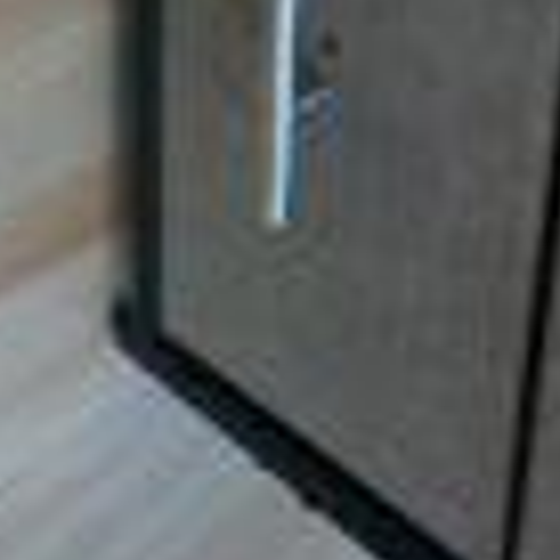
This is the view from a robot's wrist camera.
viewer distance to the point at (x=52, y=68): 0.483 m
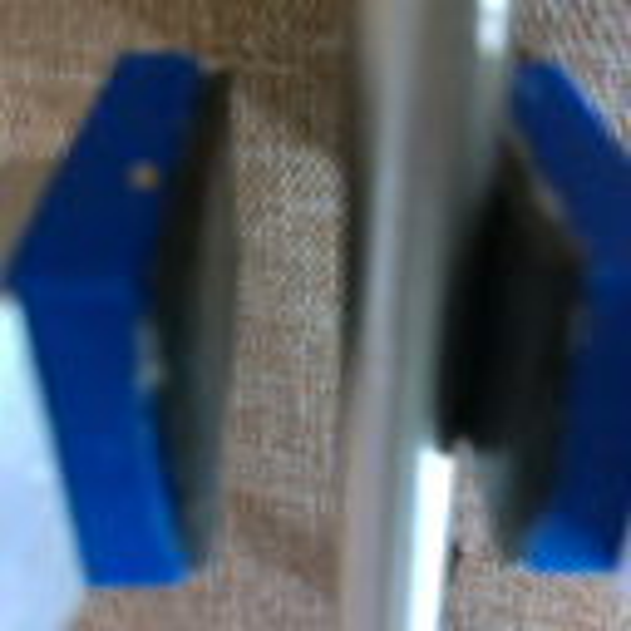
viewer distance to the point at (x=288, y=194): 0.088 m
